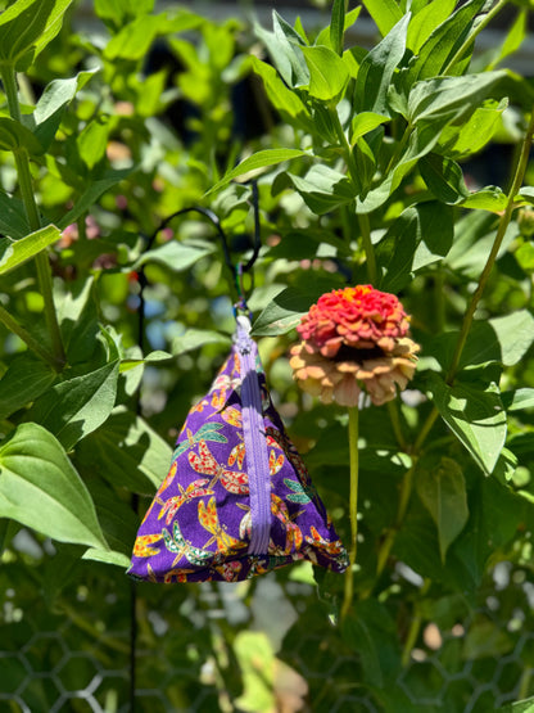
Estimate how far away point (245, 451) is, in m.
0.416
